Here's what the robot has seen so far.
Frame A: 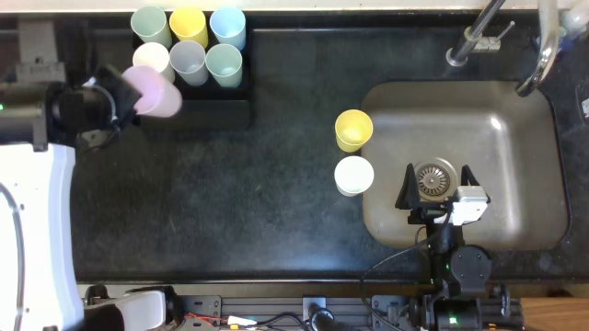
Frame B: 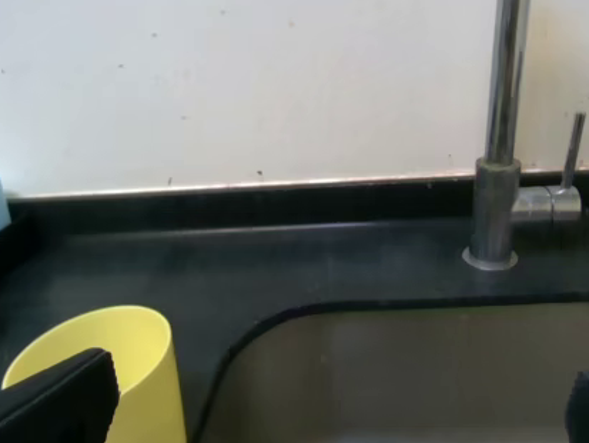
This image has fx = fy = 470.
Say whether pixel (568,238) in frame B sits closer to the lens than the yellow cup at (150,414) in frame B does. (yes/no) no
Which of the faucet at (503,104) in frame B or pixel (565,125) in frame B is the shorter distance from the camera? the faucet at (503,104) in frame B
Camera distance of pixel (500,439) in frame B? ~24.9 cm
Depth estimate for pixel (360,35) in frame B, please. ~46.1 cm
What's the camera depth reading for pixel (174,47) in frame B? ~49.2 cm
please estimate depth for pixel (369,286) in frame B ~36.7 cm
